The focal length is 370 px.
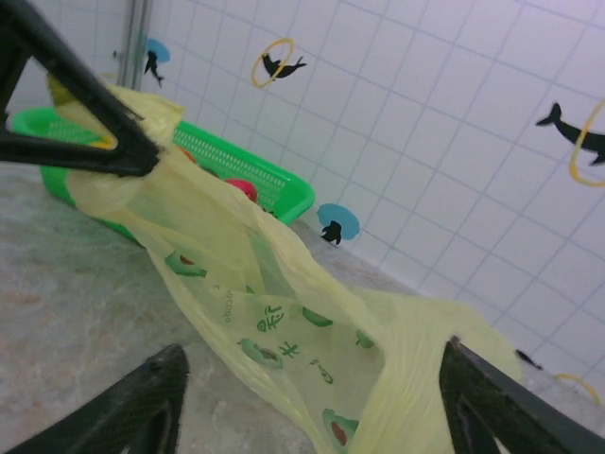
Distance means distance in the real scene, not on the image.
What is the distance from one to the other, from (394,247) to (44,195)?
549 millimetres

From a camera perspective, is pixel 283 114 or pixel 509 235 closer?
pixel 509 235

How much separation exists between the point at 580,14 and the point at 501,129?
0.159 metres

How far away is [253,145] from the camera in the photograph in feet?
2.452

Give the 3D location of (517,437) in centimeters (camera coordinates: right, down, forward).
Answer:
(3.5, 3.5, 6.0)

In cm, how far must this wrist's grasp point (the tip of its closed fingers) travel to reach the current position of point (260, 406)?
29.0

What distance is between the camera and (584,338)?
561 millimetres

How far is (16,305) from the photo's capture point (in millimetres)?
348

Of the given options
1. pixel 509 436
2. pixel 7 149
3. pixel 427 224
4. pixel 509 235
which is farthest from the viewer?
pixel 427 224

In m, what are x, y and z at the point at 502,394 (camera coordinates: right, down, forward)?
(0.035, 0.030, 0.065)

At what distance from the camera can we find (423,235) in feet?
2.091

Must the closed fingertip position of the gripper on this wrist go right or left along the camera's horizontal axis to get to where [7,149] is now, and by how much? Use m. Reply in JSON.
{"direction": "left", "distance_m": 0.111}

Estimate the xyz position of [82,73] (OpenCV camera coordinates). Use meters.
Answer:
(-0.084, -0.058, 0.137)

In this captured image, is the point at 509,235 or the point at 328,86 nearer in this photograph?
the point at 509,235

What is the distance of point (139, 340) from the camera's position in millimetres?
364

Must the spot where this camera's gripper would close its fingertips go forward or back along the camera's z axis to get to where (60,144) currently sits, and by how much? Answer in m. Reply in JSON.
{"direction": "forward", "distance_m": 0.047}

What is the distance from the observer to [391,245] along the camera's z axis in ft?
2.191

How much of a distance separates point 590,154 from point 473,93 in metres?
0.179

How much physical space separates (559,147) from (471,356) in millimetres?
558

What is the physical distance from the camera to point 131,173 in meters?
0.154

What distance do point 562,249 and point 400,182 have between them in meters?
0.262

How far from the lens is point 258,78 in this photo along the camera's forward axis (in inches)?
27.69

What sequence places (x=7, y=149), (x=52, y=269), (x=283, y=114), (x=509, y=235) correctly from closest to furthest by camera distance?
(x=7, y=149) < (x=52, y=269) < (x=509, y=235) < (x=283, y=114)

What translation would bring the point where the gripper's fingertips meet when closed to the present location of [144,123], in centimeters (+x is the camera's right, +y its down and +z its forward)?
(-7.0, -7.9, 6.0)

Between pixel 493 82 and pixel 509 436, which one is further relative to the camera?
pixel 493 82

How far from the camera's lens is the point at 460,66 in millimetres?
545

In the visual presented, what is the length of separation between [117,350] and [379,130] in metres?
0.497
